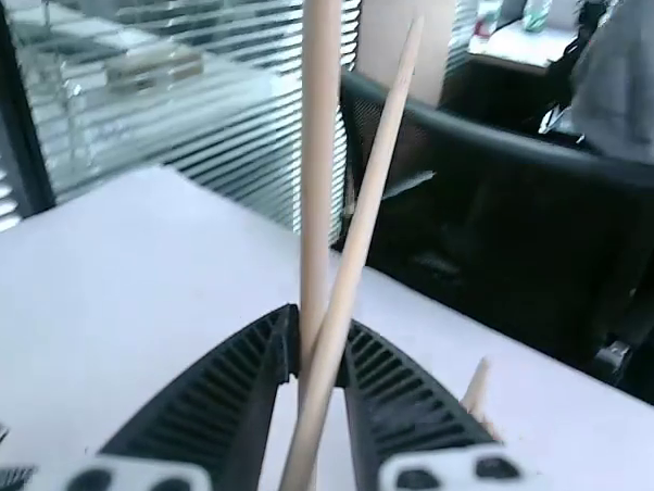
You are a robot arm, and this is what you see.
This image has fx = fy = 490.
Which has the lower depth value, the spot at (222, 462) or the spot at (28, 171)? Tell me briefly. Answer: the spot at (222, 462)
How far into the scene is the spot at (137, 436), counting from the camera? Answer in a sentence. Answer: The camera is 8.5cm from the spot at (137, 436).
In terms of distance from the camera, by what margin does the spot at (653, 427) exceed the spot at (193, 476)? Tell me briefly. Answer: 38.2cm.
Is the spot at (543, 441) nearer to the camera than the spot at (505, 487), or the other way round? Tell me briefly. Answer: Looks like the spot at (505, 487).
